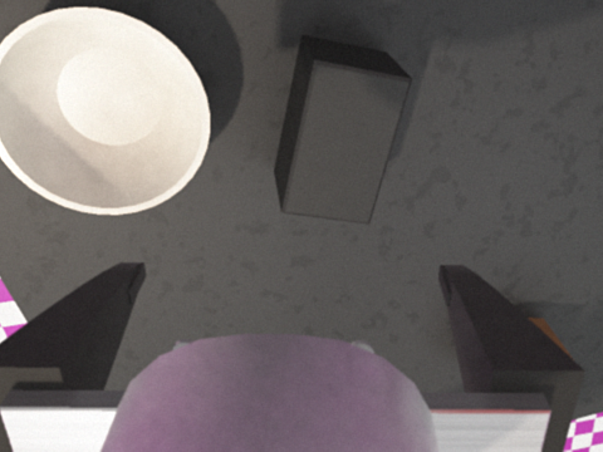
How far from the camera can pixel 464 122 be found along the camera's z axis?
0.994 feet

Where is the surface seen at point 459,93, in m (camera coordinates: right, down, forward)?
(0.077, -0.064, 0.295)

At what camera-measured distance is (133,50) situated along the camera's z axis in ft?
0.864

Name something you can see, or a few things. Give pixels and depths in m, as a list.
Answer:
- block [338, 129]: 0.248 m
- bowl [96, 111]: 0.276 m

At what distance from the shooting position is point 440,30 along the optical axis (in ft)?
0.916

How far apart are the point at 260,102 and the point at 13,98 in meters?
0.103

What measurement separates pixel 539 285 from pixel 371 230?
0.376 ft

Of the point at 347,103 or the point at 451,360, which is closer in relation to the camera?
the point at 347,103

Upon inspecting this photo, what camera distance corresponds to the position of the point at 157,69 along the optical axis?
268 millimetres

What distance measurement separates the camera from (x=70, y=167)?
0.904 ft

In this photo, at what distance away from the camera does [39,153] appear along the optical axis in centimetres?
26.8

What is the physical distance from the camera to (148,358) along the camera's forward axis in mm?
353

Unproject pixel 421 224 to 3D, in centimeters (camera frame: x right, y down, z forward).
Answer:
(6.5, -0.1, 32.9)

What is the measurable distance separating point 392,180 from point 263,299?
9.8cm

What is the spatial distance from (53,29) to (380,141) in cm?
13.5

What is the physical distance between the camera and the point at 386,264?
0.340 metres
